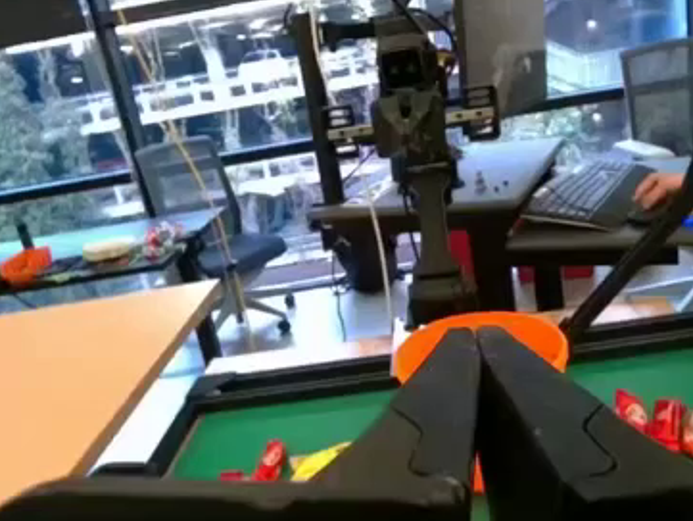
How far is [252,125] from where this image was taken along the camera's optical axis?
3393 millimetres

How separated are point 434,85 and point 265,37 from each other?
9.349ft

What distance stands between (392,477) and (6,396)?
111.2 centimetres

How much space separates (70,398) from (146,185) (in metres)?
2.54

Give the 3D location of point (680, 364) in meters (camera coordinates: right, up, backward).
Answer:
(0.424, -0.132, -0.758)

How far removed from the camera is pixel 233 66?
3.31m

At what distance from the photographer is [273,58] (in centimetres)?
328.2

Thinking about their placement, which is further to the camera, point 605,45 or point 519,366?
point 605,45

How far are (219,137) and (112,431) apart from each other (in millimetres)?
2717

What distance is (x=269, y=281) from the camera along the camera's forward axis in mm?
3588

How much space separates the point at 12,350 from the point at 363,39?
0.92 meters

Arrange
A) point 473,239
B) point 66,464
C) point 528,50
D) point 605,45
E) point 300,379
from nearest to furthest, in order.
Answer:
point 66,464
point 300,379
point 473,239
point 528,50
point 605,45

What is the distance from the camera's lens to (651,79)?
2971 millimetres

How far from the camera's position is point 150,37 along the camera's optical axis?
3.28 m

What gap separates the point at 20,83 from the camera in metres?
3.34

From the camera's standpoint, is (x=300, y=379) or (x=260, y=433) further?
(x=300, y=379)

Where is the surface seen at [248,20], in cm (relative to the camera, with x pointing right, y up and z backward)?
(-50.1, 124.3, -323.4)

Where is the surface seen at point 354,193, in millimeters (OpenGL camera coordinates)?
(19, 148, -1374)

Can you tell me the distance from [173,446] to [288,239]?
276.4cm

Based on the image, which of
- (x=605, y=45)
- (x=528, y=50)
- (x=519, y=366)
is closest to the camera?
(x=519, y=366)

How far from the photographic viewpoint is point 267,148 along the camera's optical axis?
3.42 m

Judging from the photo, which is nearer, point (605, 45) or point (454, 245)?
point (454, 245)

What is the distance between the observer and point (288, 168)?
3439 millimetres
